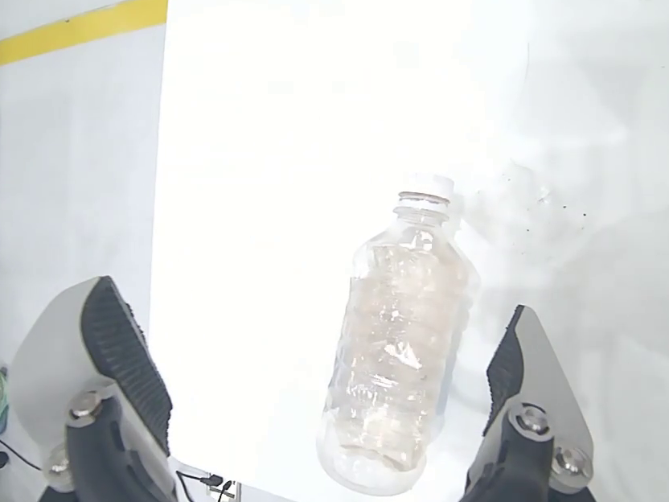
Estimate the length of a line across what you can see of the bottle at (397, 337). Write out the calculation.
Actual span ≈ 18.2 cm
Edges: (366, 492), (430, 176)
Span in pixels = √((430 - 366)² + (492 - 176)²) = 322 px
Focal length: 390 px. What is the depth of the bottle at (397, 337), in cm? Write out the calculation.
Depth = focal length · actual span / span in pixels = 390 · 18.2 / 322 = 22.0 cm
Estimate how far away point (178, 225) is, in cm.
32.4
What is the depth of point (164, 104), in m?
0.32
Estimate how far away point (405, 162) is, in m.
0.26
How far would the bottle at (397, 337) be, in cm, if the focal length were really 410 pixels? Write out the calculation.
Depth = focal length · actual span / span in pixels = 410 · 18.2 / 322 = 23.2 cm
